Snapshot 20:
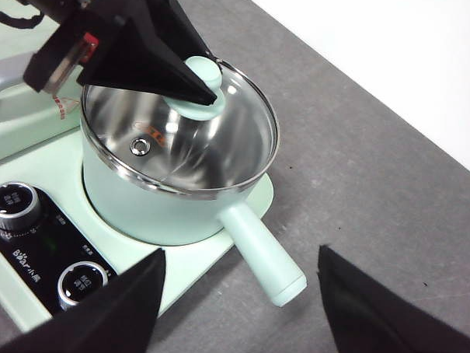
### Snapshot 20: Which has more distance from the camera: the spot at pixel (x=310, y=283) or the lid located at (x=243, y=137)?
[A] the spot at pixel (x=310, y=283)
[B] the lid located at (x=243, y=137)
A

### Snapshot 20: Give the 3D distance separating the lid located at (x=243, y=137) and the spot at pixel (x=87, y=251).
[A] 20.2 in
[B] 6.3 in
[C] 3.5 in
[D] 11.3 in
B

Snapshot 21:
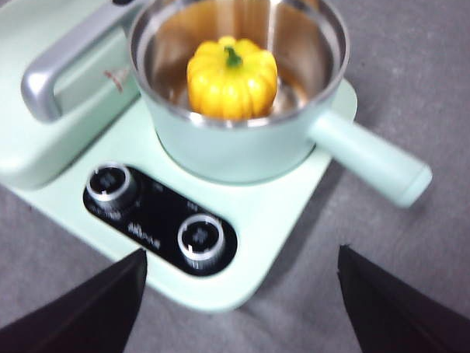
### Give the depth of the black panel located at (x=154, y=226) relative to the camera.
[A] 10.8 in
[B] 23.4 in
A

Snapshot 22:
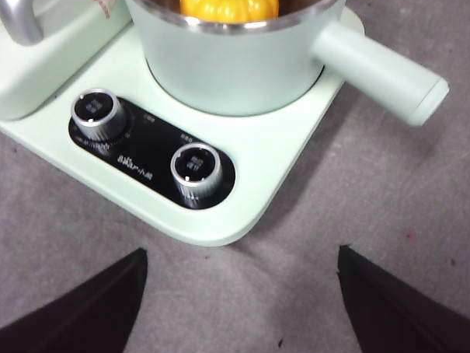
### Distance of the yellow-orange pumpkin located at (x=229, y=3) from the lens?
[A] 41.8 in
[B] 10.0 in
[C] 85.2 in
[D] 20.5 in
B

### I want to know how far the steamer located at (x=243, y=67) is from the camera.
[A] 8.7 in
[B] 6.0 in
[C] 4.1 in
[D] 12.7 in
A

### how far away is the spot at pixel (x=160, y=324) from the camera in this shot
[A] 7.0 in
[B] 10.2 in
B

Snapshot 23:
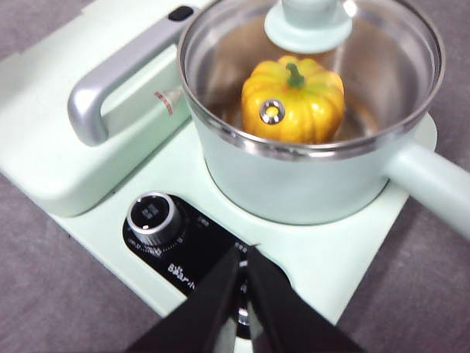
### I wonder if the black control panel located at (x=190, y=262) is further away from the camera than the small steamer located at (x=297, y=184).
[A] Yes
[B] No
A

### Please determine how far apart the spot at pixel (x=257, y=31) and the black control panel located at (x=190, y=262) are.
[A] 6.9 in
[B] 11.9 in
A

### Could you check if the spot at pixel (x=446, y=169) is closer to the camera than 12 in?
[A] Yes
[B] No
A

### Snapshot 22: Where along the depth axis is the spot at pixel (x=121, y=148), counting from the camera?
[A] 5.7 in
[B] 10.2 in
B

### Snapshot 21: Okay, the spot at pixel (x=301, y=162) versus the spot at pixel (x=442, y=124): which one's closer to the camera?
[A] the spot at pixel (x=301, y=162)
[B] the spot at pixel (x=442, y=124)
A

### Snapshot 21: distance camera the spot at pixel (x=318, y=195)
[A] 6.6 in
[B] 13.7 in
B

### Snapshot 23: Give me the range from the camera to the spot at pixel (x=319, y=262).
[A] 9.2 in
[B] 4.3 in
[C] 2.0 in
A

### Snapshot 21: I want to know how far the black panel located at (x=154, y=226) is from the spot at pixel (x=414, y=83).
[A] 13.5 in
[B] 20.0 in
A

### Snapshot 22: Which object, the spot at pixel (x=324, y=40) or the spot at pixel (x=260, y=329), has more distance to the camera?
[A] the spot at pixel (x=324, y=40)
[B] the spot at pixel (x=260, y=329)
B

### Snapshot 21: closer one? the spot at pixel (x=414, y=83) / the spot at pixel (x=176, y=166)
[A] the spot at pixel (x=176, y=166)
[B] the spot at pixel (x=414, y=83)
A

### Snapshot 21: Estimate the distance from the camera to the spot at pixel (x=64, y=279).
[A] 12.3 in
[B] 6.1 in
A

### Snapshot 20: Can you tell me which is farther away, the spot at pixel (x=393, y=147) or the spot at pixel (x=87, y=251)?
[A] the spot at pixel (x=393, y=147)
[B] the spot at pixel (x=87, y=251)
A

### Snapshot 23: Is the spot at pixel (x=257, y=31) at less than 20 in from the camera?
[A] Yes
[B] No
A

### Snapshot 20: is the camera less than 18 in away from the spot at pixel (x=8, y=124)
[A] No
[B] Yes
B

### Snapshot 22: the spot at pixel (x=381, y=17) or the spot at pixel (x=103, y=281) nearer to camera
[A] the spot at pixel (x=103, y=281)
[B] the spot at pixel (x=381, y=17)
A

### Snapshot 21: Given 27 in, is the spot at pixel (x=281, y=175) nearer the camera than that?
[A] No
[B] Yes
B

